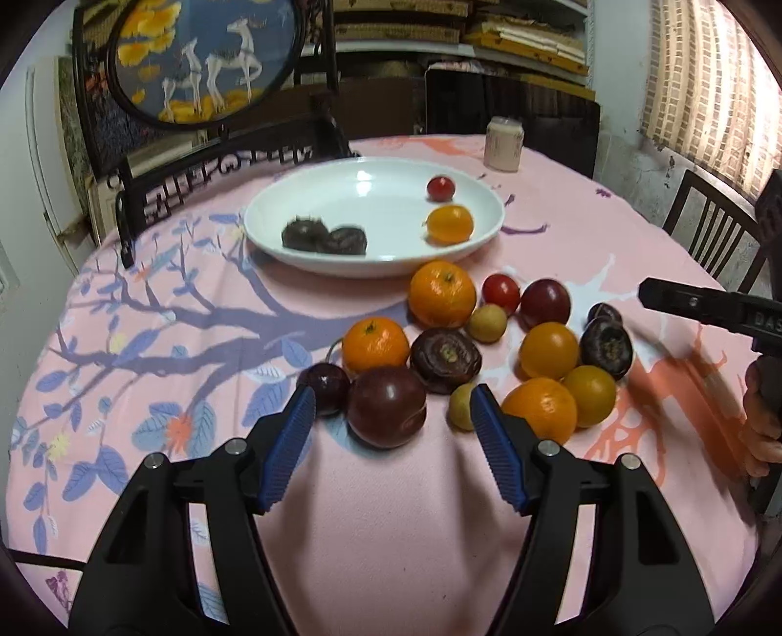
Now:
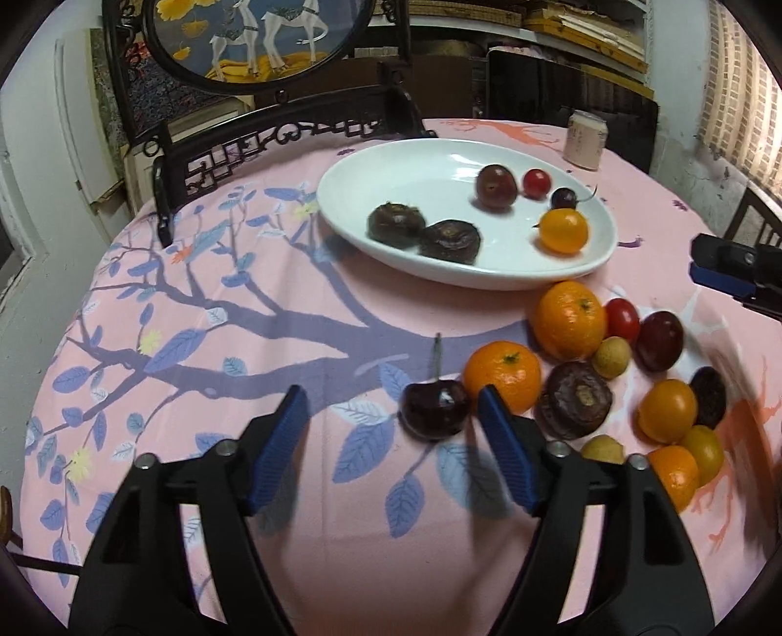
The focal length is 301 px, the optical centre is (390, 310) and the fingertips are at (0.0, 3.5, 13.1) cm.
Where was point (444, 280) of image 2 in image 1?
[337, 273]
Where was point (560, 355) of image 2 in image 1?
[433, 323]
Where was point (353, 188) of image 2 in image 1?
[274, 210]
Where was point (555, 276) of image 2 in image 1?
[428, 259]
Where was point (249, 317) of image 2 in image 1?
[191, 316]
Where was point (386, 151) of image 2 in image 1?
[305, 176]
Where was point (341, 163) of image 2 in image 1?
[266, 190]
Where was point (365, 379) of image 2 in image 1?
[271, 351]
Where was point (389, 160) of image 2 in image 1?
[307, 183]
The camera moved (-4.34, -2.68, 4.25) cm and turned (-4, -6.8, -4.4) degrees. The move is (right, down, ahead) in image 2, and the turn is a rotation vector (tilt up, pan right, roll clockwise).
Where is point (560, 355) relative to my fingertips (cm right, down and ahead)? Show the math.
Same point in image 1: (433, 323)
Lens distortion: too large to triangulate
Estimated depth ~ 14.1 cm
Right of the camera ~ 9.1 cm
Down from the camera ~ 2.4 cm
Offset = (right, down, depth) - fingertips = (9.1, 2.4, 14.1) - (0.0, 3.5, 13.1) = (9.1, -1.1, 1.0) cm
Would the fingertips close on that exact spot? no
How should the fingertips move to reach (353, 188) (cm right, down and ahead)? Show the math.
Same point in image 1: (274, 210)
Lens distortion: too large to triangulate
Estimated depth ~ 25.5 cm
Right of the camera ~ -3.4 cm
Down from the camera ~ -11.0 cm
Offset = (right, down, depth) - fingertips = (-3.4, -11.0, 25.5) - (0.0, 3.5, 13.1) = (-3.4, -14.5, 12.4) cm
Would the fingertips close on that exact spot? no
